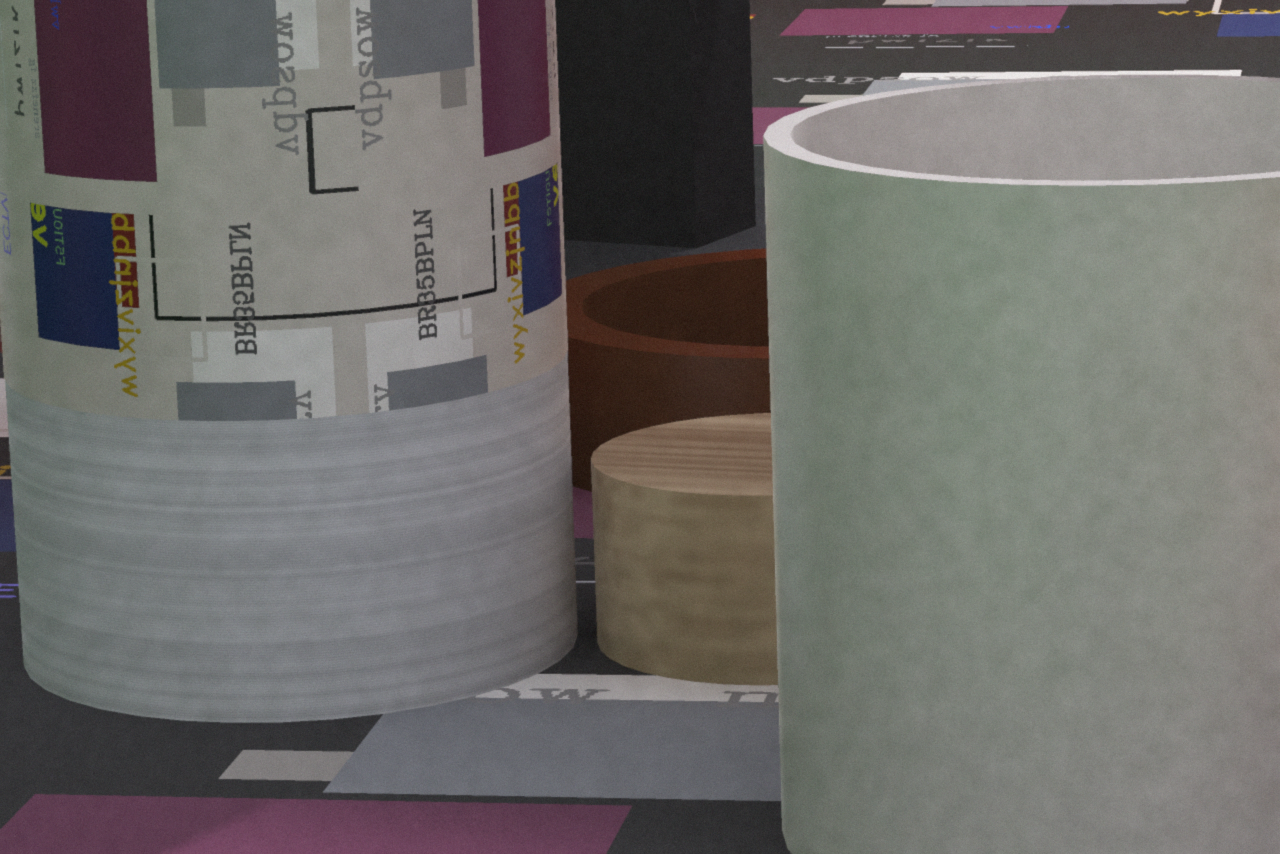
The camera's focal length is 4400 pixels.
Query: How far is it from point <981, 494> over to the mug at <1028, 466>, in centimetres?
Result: 0.6 centimetres.
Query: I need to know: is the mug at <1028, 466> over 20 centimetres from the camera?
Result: Yes.
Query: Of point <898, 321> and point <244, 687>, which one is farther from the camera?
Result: Point <244, 687>.
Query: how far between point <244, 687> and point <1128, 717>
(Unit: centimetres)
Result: 14.1 centimetres.
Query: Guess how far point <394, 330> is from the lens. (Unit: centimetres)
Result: 56.1 centimetres.
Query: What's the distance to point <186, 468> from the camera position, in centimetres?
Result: 56.2 centimetres.
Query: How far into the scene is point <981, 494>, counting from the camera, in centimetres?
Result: 47.1 centimetres.
